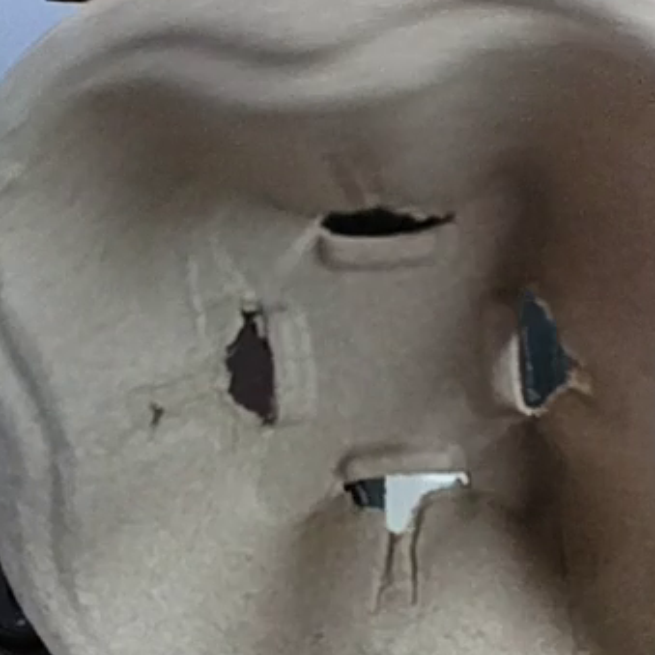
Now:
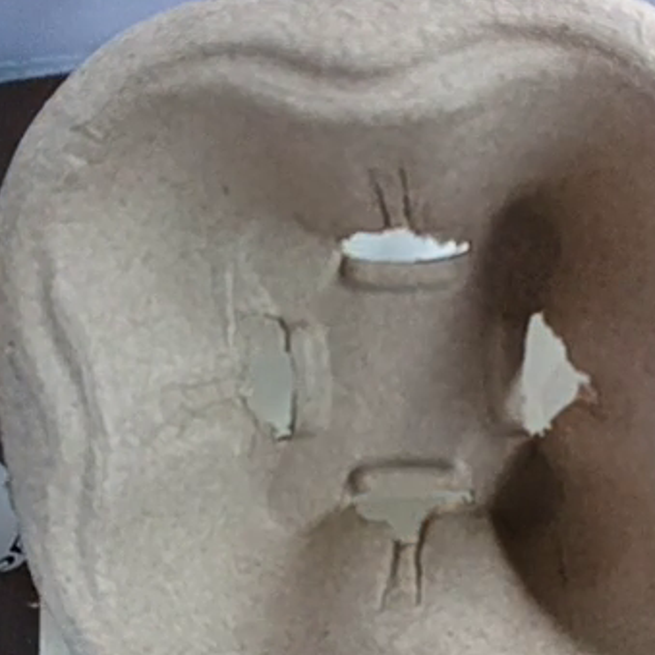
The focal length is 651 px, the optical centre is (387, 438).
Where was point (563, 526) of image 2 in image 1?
moved
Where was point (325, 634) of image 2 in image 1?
moved
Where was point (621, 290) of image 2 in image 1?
moved
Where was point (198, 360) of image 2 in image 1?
moved
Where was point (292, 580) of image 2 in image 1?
moved
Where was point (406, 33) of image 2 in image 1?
moved
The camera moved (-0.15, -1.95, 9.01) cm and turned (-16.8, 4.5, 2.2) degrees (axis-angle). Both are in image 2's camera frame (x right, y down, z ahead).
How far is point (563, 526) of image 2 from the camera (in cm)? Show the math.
Same point in image 1: it moved, so can't triangulate
Depth ≈ 10.3 cm
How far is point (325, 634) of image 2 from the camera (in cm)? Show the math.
Same point in image 1: it moved, so can't triangulate
Depth ≈ 9.1 cm
